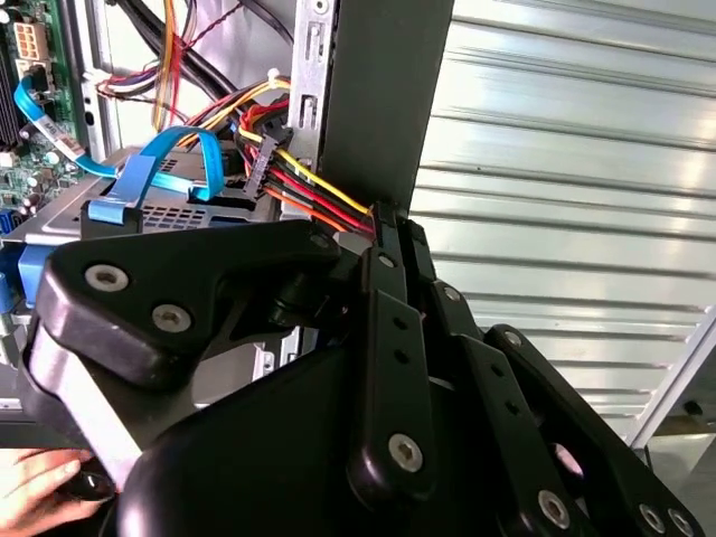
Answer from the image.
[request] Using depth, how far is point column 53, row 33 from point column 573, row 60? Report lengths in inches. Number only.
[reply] 13.5
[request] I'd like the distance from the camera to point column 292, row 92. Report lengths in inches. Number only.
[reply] 5.9
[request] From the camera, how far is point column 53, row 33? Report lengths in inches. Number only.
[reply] 10.3
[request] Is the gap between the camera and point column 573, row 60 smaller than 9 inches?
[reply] No.
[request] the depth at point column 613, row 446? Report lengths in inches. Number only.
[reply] 3.7
